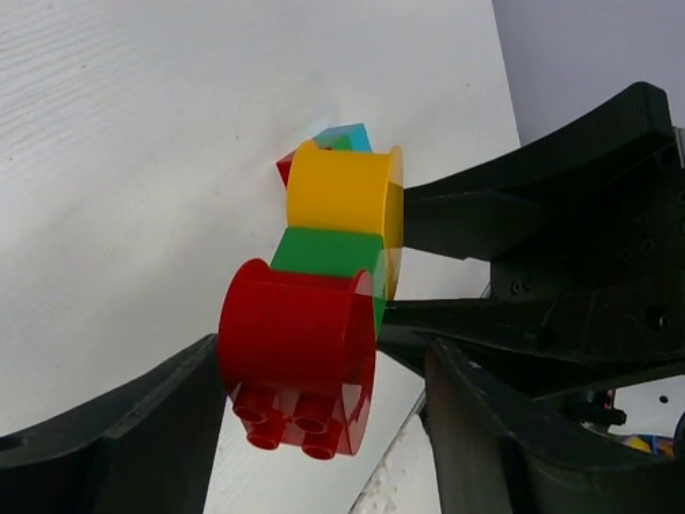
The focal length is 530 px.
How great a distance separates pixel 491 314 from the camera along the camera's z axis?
0.171 m

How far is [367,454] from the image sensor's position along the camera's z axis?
42.2 cm

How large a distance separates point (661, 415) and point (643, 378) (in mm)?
322

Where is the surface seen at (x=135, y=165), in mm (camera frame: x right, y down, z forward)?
(-102, -45, 263)

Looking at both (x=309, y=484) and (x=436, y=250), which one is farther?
(x=309, y=484)

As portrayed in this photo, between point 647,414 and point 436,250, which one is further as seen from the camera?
point 647,414

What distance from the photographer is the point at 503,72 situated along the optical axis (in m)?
0.601

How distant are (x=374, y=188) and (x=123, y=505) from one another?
0.110 meters

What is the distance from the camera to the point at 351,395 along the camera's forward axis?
136 mm

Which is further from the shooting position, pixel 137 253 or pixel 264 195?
pixel 264 195

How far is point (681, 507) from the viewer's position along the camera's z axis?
39 mm

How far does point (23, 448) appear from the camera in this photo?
70 millimetres

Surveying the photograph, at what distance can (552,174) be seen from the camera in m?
0.181

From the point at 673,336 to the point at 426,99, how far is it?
1.226ft

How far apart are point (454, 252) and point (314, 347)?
0.124 meters

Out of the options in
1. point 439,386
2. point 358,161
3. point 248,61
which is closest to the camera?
point 439,386

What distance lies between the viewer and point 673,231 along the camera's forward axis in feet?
0.520

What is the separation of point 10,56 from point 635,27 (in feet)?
1.904

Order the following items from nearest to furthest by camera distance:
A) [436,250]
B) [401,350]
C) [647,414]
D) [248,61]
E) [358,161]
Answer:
[358,161] < [401,350] < [436,250] < [248,61] < [647,414]

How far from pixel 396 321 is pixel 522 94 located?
57.3cm

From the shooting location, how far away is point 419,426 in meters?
0.485

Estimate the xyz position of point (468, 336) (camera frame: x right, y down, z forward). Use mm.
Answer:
(41, 26, 172)

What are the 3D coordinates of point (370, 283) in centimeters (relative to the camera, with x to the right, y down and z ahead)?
(0.8, 0.7, 14.9)
